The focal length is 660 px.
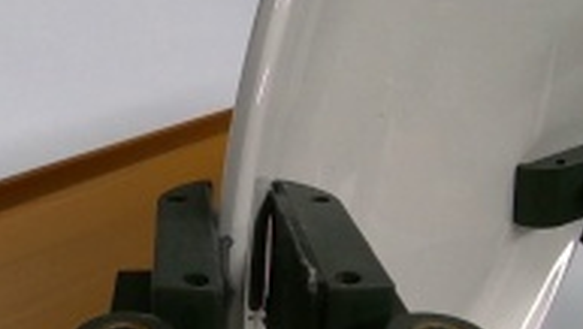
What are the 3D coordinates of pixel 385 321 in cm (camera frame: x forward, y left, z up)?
(8.1, -1.1, -1.9)

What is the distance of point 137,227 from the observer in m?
0.281

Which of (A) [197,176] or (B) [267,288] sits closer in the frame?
(B) [267,288]

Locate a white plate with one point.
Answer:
[448,104]

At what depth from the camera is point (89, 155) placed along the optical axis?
0.283 m

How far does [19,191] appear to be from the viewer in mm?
252

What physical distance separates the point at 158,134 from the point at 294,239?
24.2 centimetres

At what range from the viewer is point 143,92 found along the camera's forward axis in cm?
36.2

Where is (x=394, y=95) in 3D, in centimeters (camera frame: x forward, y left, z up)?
(15.5, -2.2, 1.5)

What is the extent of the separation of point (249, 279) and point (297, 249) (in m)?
0.016

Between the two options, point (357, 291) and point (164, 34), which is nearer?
point (357, 291)

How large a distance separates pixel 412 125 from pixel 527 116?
5.7cm

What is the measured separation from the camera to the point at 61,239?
9.96 inches

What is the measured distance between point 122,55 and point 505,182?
0.240 metres

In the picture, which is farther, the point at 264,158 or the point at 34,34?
the point at 34,34

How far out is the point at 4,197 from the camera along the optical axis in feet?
0.806

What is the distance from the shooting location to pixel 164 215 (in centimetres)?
10.0

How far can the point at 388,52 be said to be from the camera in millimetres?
146
